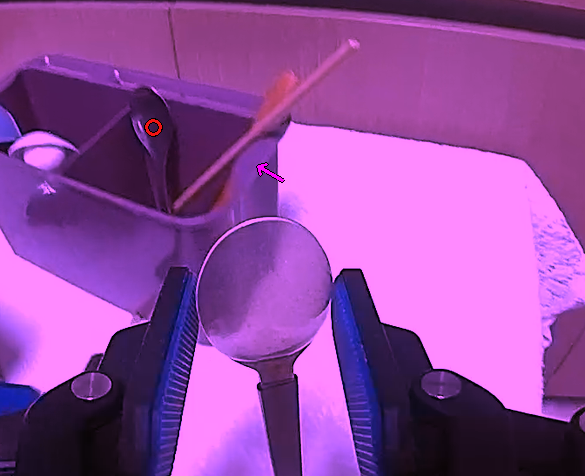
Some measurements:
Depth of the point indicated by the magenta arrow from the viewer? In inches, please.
9.2
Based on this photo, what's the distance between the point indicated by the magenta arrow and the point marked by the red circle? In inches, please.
3.1
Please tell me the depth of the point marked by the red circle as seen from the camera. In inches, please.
10.9
